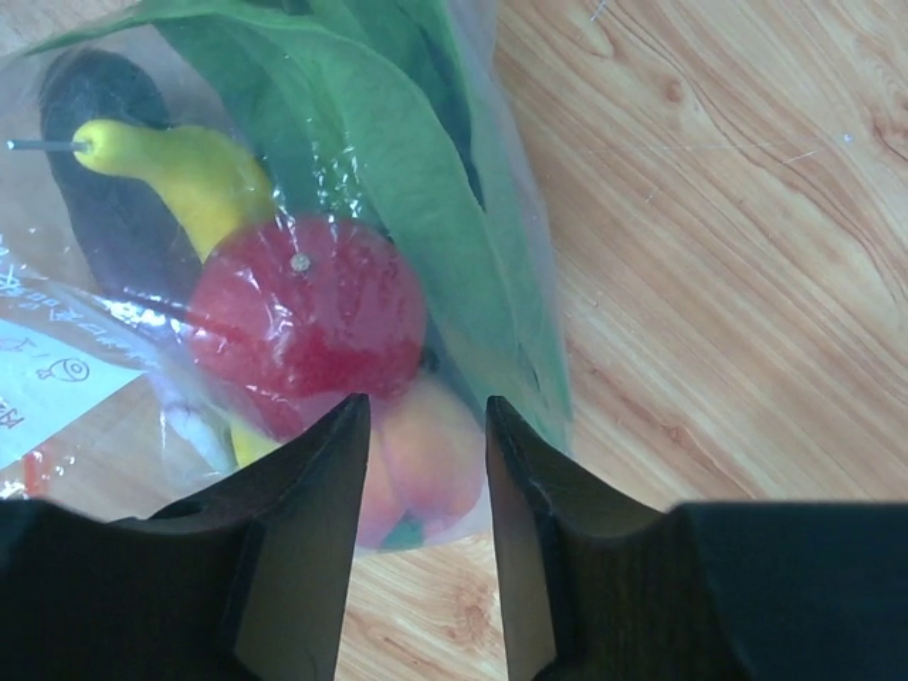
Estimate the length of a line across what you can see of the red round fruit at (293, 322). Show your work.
Physical span: about 7.0 cm
Opposite edges: (196, 362), (414, 273)
Apparent span = sqrt((414 - 196)^2 + (362 - 273)^2) = 235 px
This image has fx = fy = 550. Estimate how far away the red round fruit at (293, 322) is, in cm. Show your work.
Depth = focal length * physical span / apparent span = 550 * 7.0 / 235 = 16.4 cm
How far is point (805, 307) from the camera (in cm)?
26.3
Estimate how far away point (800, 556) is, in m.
0.031
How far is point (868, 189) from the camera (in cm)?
25.1
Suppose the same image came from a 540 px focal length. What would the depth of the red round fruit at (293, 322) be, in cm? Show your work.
Depth = focal length * physical span / apparent span = 540 * 7.0 / 235 = 16.1 cm
